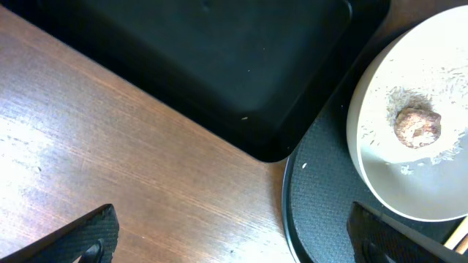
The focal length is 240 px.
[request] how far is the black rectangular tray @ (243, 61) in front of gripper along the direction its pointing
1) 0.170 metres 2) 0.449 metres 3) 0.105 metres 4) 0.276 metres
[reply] 1
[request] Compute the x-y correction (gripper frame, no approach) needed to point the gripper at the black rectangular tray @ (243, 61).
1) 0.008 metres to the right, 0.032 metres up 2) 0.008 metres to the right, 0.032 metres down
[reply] 1
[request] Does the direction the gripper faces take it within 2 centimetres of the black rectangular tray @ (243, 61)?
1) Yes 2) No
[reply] 2
